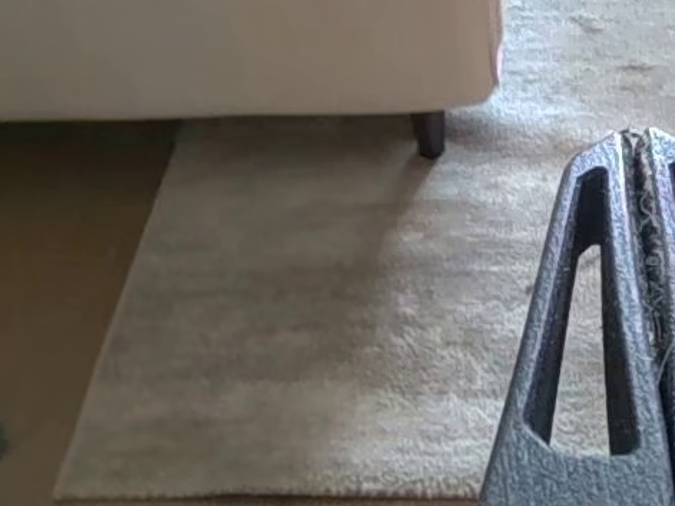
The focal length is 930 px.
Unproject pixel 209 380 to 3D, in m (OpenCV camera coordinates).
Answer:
(-0.126, 0.133, 1.036)

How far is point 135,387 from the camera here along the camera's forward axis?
105.3 cm

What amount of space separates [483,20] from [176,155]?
1.607 ft

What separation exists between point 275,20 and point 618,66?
19.55 inches

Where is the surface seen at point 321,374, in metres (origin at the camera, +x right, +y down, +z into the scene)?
(-0.012, 0.128, 1.010)

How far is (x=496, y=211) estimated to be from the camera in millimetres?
1088

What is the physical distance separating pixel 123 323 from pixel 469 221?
399 mm

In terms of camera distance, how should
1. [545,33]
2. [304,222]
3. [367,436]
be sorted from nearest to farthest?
[367,436] < [304,222] < [545,33]

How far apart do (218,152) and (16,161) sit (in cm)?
26.5

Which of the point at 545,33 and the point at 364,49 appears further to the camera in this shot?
the point at 545,33

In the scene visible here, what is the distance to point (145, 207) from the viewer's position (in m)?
1.217

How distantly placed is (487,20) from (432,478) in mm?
459

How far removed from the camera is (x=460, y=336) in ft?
3.279

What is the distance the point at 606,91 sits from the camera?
3.831 feet

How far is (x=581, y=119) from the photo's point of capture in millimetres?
1147

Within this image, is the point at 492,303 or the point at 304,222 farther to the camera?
the point at 304,222

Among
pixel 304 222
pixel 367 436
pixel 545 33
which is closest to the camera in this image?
pixel 367 436

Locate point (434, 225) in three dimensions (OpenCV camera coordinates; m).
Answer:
(0.116, -0.032, 1.096)

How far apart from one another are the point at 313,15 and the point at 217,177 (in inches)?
13.07

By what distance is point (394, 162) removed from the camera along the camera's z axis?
3.834ft

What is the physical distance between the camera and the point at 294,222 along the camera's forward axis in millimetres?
1144

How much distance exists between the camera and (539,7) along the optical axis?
4.234 ft
